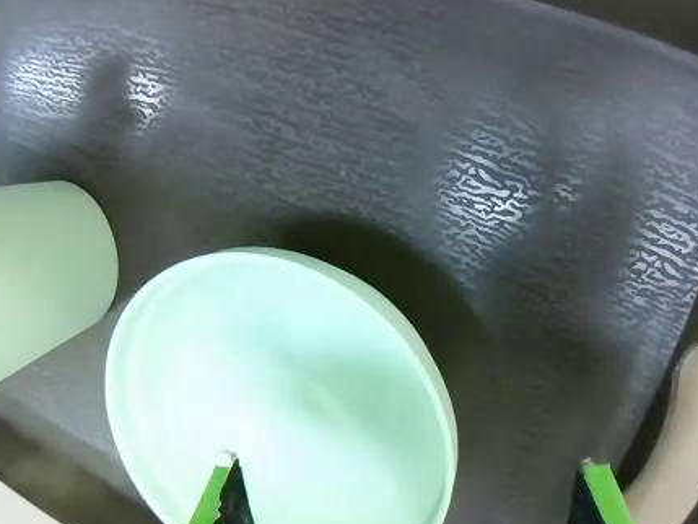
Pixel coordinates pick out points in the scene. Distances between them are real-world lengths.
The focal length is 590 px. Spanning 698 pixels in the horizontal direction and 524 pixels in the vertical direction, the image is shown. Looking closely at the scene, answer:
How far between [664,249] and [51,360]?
10.54 inches

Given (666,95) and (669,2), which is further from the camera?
(666,95)

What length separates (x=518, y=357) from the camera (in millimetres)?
189

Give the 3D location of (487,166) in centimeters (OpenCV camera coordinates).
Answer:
(4.3, -3.0, 18.1)

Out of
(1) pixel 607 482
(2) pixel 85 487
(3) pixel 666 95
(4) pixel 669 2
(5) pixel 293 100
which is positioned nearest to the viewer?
(1) pixel 607 482

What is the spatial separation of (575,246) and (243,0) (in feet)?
0.466

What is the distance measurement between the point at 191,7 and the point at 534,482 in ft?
0.709

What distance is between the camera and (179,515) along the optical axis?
18.4 cm

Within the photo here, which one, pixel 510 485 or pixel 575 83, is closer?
pixel 575 83

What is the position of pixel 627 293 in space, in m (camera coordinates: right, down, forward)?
(0.088, 0.009, 0.173)

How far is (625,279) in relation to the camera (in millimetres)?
173

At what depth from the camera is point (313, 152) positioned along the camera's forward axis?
19.9 centimetres

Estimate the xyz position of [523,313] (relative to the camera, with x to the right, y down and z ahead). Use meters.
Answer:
(0.056, 0.016, 0.186)

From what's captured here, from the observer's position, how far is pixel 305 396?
17.3 centimetres

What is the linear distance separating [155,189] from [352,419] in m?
0.120

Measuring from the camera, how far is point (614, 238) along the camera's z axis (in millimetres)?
172

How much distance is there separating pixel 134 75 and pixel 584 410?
0.209 metres

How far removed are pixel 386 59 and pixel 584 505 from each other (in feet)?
0.471

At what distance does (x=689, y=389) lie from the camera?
173 millimetres

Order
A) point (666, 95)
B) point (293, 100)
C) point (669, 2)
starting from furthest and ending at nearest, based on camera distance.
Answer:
point (293, 100) → point (666, 95) → point (669, 2)

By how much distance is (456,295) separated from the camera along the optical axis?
0.192 metres

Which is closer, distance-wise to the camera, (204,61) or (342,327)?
(342,327)

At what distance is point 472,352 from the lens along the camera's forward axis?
0.194 meters
